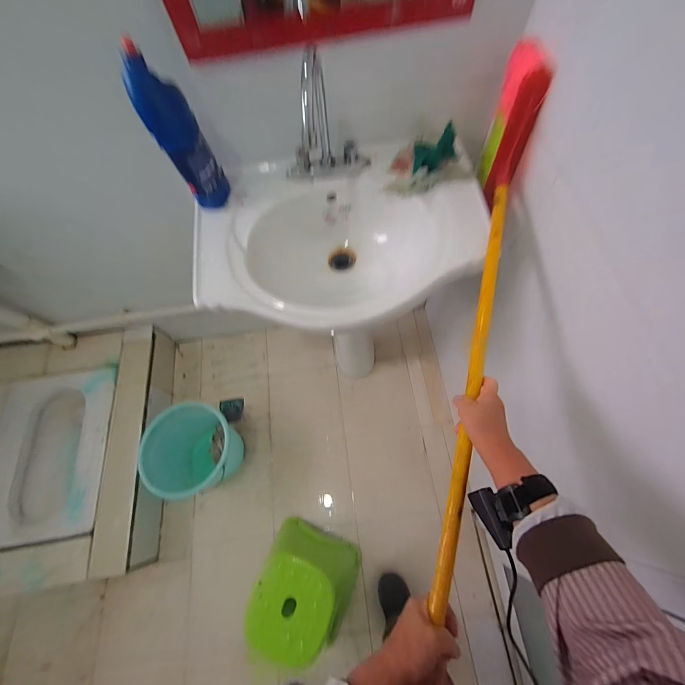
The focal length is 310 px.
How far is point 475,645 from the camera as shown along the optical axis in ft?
3.172

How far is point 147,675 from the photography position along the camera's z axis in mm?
1001

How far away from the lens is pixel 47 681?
3.334 ft

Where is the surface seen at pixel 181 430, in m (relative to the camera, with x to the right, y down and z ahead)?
(-0.604, 0.330, 1.160)

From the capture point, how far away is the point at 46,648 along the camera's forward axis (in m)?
1.050

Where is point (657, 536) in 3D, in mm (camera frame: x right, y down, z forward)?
(423, 260, 416)

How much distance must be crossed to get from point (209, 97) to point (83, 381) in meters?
1.230

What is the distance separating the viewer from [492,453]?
39.8 cm

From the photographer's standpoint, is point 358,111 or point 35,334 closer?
point 358,111

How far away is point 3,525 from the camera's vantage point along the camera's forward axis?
3.576ft

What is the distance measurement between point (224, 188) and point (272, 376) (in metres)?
0.859

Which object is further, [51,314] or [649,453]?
[51,314]

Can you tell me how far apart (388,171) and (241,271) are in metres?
0.383

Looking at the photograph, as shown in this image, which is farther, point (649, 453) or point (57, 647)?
point (57, 647)

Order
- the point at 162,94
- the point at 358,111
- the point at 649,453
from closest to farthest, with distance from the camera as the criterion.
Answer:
1. the point at 649,453
2. the point at 162,94
3. the point at 358,111

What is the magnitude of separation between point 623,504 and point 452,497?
0.270 m

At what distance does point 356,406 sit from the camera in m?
1.284

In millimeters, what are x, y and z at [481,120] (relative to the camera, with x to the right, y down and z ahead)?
(310, -495, 690)

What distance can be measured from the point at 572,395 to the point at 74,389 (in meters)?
1.657

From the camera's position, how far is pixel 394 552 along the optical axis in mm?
1084

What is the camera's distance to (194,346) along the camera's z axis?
1422 millimetres

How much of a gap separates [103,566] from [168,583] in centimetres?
24.1

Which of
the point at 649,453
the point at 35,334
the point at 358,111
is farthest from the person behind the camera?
the point at 35,334
